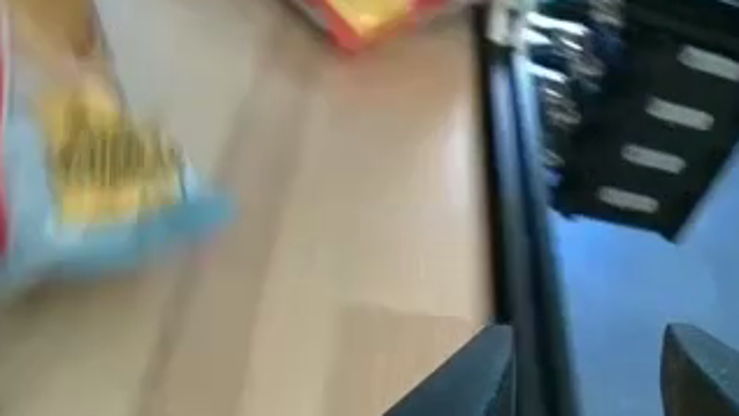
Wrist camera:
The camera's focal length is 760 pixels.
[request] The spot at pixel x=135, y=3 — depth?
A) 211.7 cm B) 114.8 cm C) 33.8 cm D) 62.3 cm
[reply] C)
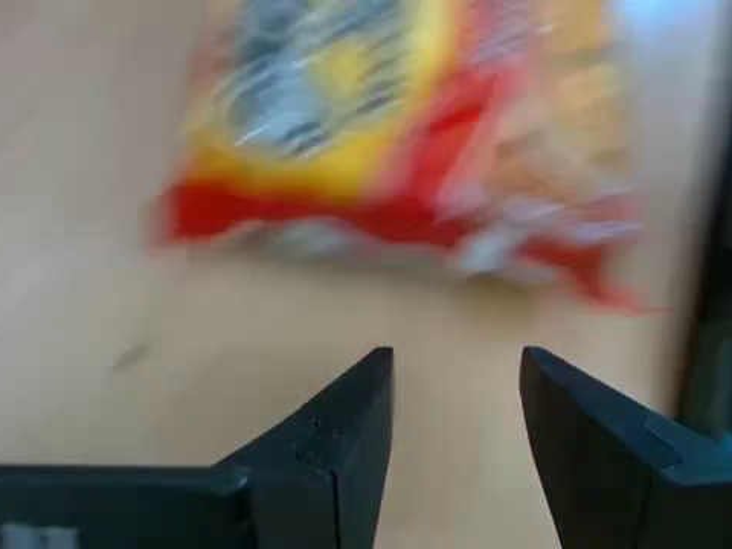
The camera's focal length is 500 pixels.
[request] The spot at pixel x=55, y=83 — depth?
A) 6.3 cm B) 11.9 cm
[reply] B)
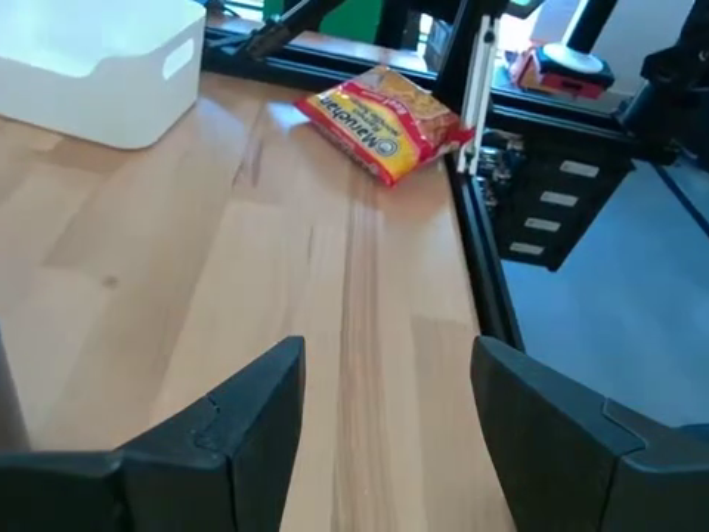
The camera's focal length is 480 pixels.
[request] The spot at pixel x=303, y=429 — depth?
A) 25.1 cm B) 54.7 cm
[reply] A)
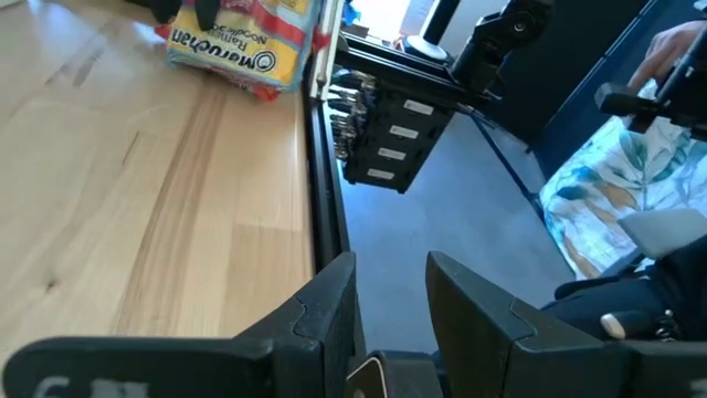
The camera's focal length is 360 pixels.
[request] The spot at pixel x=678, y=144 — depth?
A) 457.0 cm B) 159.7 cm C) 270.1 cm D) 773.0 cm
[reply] B)
